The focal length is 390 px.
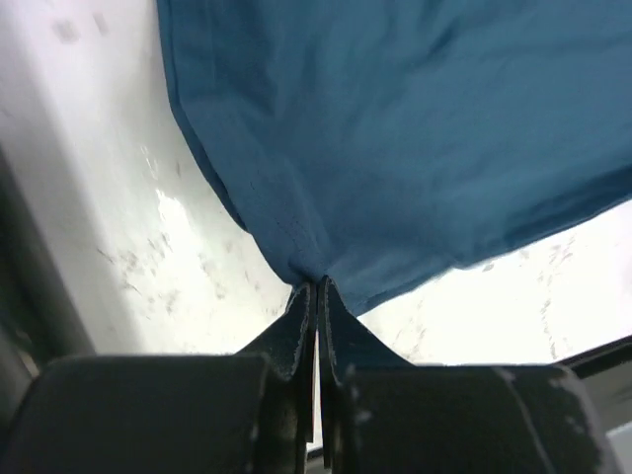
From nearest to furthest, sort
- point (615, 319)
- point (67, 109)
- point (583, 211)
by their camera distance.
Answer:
point (67, 109), point (583, 211), point (615, 319)

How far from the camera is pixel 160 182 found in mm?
213

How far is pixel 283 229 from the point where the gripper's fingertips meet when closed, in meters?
0.09

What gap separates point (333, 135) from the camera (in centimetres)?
22.9

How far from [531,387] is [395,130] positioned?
22.3 centimetres

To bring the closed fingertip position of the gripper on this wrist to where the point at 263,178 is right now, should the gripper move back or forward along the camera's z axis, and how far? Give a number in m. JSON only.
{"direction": "forward", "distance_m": 0.074}

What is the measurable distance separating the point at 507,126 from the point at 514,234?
0.284ft

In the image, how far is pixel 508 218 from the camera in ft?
0.97

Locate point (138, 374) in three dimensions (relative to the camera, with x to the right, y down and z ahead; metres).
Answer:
(-0.016, 0.012, 0.033)

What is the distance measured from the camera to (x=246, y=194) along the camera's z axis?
0.22 meters

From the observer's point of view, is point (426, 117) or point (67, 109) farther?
point (426, 117)

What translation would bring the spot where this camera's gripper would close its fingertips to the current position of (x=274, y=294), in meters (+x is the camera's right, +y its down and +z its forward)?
(-0.031, 0.020, 0.113)

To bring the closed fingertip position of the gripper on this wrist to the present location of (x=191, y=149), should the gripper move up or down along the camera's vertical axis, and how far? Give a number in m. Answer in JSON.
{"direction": "up", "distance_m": 0.066}

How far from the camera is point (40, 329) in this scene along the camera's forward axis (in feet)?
0.73

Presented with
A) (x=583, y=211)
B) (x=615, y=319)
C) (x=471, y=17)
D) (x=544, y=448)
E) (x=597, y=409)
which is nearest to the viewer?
(x=544, y=448)

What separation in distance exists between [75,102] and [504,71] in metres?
0.25

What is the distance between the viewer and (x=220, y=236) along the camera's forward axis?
235 mm

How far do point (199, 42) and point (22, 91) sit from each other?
0.279 feet

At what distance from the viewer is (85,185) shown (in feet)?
0.66

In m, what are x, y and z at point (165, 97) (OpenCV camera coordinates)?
(-0.080, -0.072, 0.197)

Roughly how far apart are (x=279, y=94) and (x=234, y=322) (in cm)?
14.9

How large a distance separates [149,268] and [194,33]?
0.13 m

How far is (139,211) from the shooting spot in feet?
0.71

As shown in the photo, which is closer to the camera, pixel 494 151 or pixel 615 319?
pixel 494 151

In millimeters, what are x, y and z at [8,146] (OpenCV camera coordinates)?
(-151, -44, 185)

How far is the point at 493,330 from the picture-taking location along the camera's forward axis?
346 mm

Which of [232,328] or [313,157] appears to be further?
[232,328]
